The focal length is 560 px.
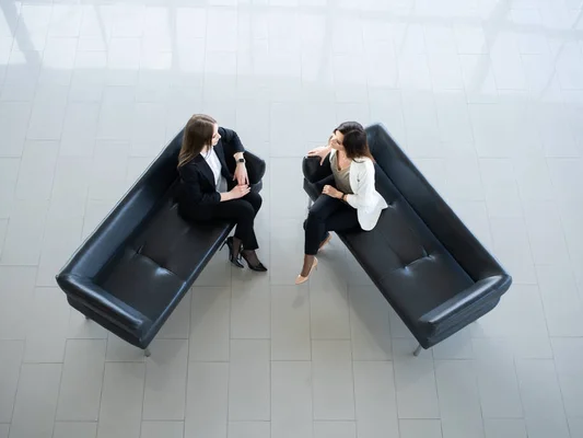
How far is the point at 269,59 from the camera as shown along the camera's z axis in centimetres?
488

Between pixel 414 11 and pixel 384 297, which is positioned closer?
pixel 384 297

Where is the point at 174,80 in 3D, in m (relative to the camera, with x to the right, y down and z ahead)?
(-0.99, -1.17, 4.74)

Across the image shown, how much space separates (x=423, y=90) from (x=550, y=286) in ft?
6.26

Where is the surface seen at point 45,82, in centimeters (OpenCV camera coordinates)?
(-206, -114, 469)

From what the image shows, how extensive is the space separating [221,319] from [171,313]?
0.40 metres

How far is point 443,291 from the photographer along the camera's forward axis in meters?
3.48

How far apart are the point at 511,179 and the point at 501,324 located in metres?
1.23

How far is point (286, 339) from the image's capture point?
3783 millimetres

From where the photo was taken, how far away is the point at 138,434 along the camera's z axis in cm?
347

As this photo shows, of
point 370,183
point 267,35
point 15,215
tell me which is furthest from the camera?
point 267,35

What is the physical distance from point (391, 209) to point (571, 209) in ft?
5.32

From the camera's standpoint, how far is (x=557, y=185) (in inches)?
177

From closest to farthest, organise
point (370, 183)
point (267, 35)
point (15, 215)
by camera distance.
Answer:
1. point (370, 183)
2. point (15, 215)
3. point (267, 35)

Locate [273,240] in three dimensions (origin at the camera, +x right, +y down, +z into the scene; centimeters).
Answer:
(-13, 16, 415)

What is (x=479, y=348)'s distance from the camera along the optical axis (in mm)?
3830

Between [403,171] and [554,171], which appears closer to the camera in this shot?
[403,171]

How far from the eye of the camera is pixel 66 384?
11.8 ft

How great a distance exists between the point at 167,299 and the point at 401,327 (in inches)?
62.8

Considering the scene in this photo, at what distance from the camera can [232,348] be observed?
3.73 metres

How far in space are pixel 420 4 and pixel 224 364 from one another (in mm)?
3719

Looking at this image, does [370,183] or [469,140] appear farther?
[469,140]

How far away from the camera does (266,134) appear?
4553 millimetres
